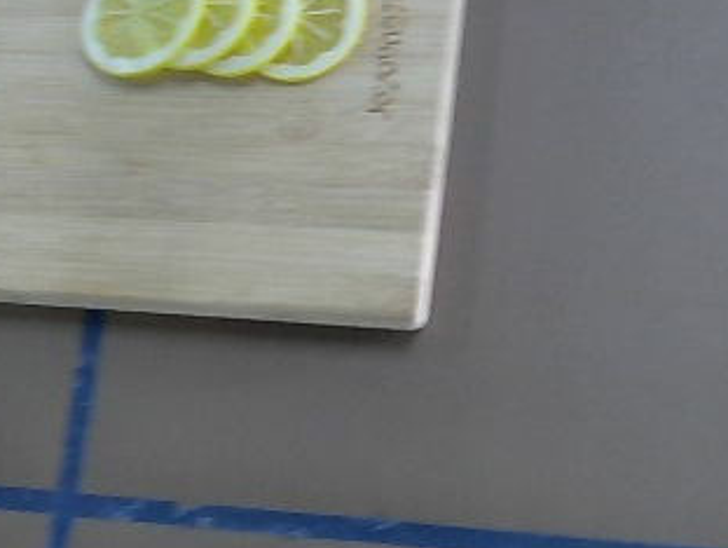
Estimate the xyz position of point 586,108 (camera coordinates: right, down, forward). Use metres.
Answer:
(0.093, -0.069, 0.461)

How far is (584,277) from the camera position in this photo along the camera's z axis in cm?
43.8

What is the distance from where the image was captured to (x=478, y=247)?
44.9cm

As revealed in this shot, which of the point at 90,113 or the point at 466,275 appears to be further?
the point at 90,113

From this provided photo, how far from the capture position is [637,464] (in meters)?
0.412

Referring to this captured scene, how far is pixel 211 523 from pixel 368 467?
68 millimetres

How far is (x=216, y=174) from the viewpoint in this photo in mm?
459

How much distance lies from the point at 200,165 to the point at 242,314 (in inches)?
2.68

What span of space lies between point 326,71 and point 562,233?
4.73 inches

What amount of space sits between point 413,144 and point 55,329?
173 mm

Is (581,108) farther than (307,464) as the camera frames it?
Yes

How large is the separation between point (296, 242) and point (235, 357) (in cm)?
5.5

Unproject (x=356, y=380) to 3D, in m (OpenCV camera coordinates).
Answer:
(-0.003, 0.044, 0.439)

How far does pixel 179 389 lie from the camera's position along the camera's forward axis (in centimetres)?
44.9

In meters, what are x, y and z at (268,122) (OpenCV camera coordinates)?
(-0.041, -0.063, 0.463)

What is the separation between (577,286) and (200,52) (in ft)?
0.610

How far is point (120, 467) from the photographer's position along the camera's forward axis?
0.442 m

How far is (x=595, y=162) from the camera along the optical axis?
0.453m

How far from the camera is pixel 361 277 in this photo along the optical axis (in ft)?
1.425

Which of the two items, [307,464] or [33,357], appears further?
[33,357]

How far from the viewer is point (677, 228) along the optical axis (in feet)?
1.440
